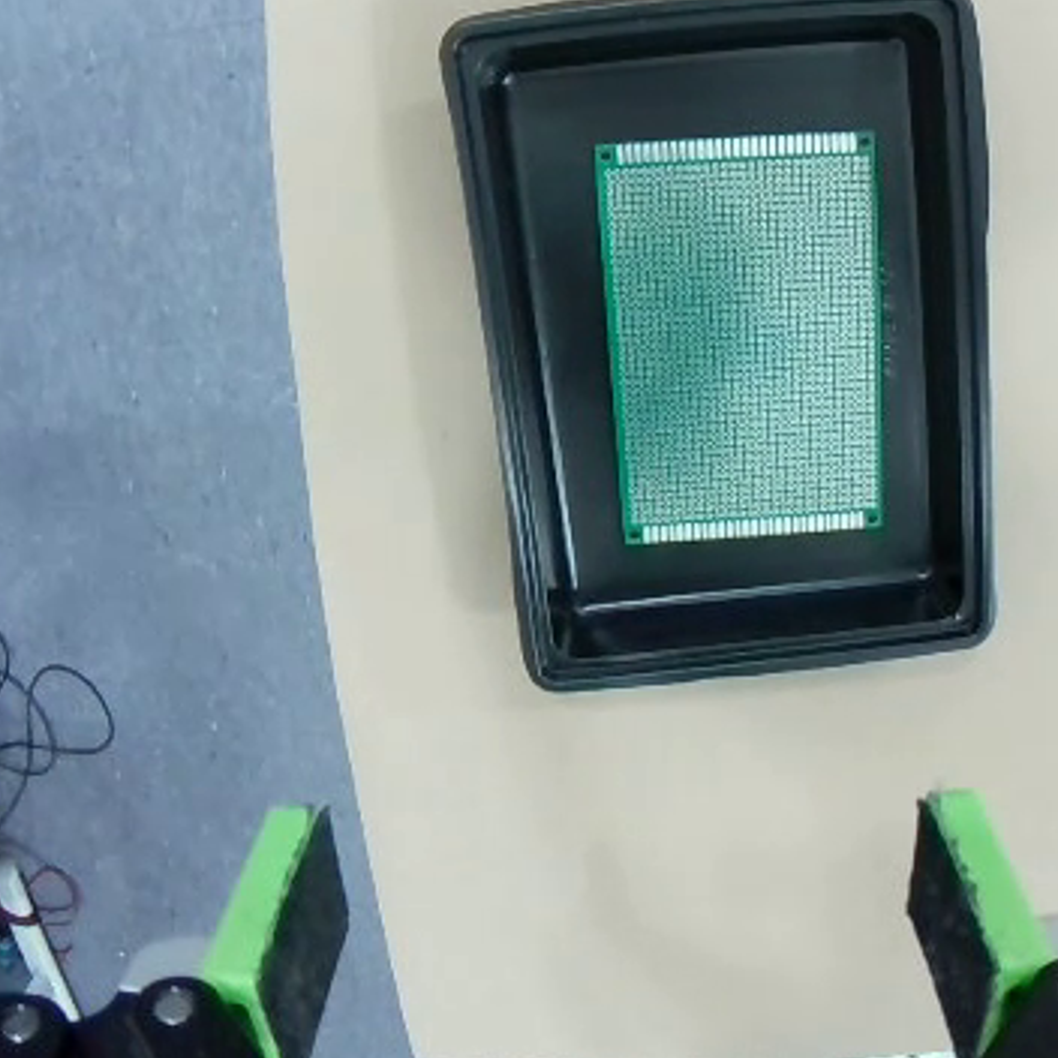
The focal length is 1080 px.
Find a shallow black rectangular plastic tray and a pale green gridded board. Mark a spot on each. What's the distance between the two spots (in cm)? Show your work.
Shallow black rectangular plastic tray: at (554, 82), depth ≈ 28.9 cm
Pale green gridded board: at (740, 241), depth ≈ 30.2 cm
Gap in the image plane ≈ 6.8 cm
Depth gap = 30.2 - 28.9 = 1.3 cm
Distance = √(gap in the image plane² + depth gap²) = √(6.8² + 1.3²) = 6.9 cm
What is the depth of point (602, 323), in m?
0.310
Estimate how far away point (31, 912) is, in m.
1.483
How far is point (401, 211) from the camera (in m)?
0.304
